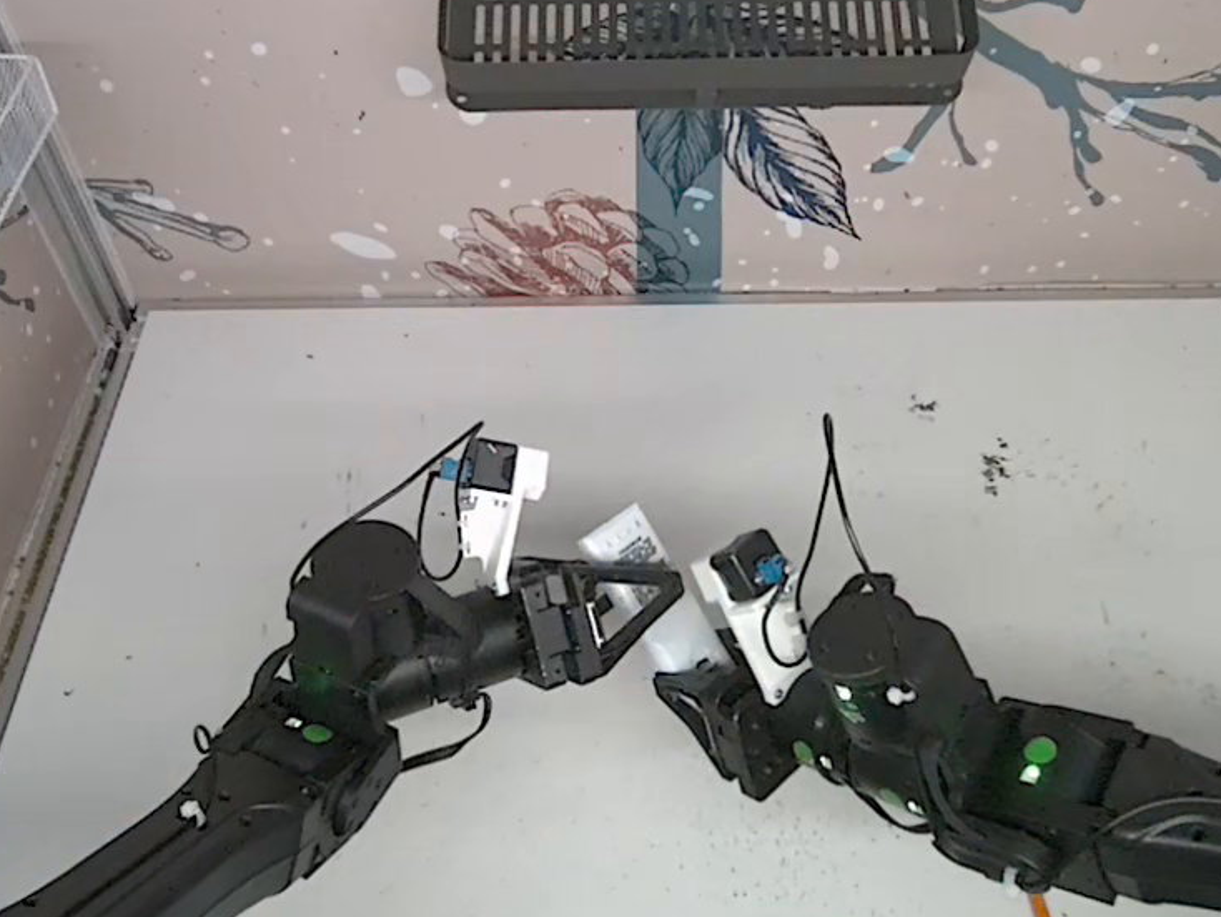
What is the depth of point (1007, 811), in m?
0.57
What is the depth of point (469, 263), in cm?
126.9
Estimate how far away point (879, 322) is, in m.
1.27
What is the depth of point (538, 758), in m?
0.93
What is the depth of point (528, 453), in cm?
73.2
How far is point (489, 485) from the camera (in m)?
0.72
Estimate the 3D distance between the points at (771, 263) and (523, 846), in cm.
64.9
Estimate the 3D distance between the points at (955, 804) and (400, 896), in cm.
45.2
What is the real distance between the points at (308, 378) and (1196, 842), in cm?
92.4
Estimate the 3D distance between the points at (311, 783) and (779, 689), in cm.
26.0
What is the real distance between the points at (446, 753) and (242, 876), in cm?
15.4
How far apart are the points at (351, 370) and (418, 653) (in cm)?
58.2
